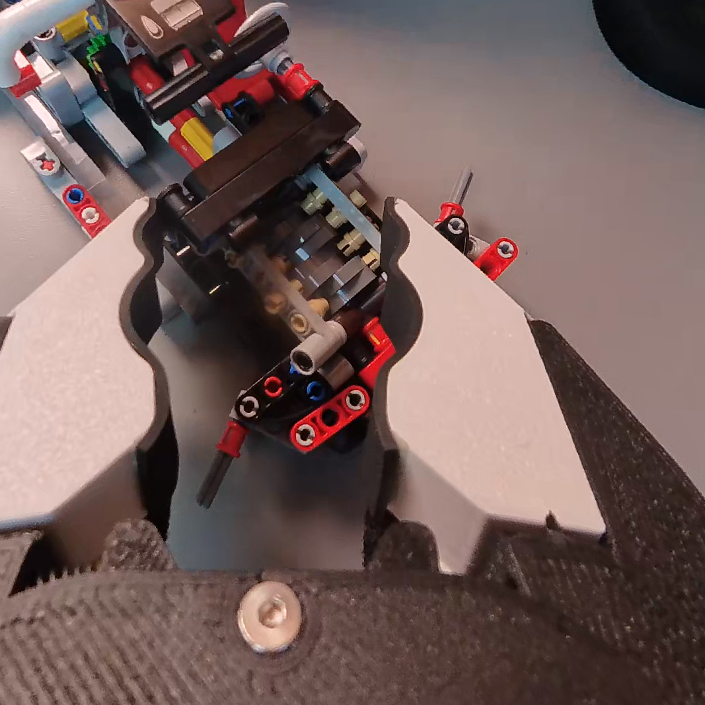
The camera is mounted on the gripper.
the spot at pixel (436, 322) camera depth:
10 centimeters
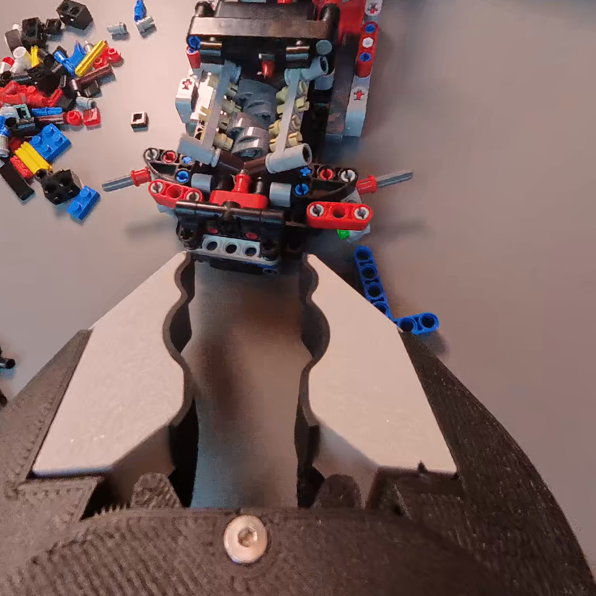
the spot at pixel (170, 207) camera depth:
14 centimeters
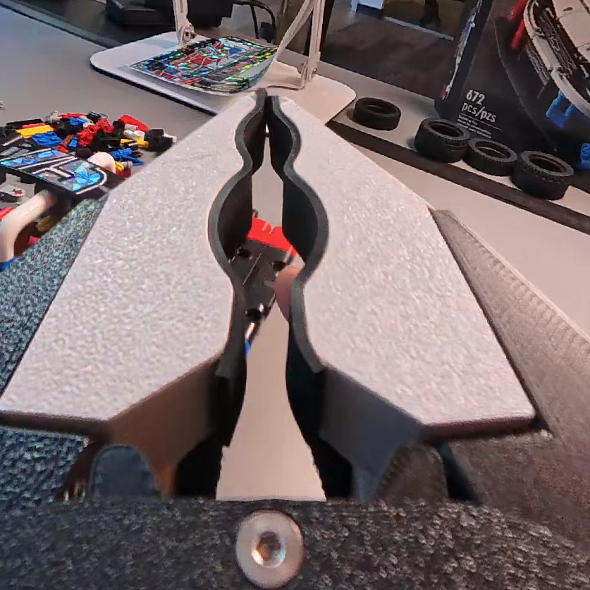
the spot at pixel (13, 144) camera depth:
29 centimeters
